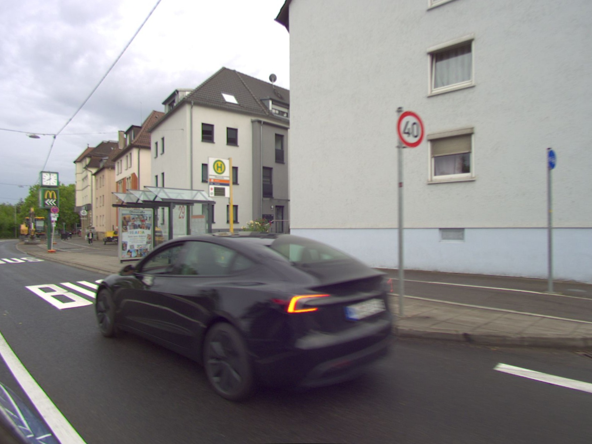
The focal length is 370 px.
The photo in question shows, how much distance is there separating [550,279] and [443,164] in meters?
4.25

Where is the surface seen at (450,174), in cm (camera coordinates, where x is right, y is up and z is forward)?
(472, 141, 1115)

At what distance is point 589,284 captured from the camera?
8.40 meters

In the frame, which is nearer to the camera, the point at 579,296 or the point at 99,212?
the point at 579,296

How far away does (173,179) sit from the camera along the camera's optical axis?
27936 mm

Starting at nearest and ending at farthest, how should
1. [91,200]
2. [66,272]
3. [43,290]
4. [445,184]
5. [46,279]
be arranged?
[43,290], [445,184], [46,279], [66,272], [91,200]

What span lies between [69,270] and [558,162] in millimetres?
17071

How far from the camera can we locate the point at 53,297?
27.7 ft

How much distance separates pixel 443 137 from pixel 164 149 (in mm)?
24464

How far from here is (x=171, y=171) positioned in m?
28.3

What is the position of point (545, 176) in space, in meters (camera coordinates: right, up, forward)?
(6.33, 1.12, 9.19)

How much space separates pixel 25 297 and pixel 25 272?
23.3 ft

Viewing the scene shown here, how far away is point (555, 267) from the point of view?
9.04 m

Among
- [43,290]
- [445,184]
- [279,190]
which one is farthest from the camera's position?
[279,190]

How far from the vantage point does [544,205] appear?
361 inches

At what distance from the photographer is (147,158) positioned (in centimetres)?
3861

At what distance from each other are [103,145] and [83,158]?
5.84 meters

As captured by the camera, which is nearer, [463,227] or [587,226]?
[587,226]

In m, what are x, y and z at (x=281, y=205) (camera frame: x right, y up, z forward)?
(-1.11, 1.31, 29.68)

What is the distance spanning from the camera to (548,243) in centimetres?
911

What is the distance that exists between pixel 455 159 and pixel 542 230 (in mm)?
3107

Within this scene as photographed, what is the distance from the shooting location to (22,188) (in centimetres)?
4818

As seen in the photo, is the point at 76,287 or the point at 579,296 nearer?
the point at 579,296
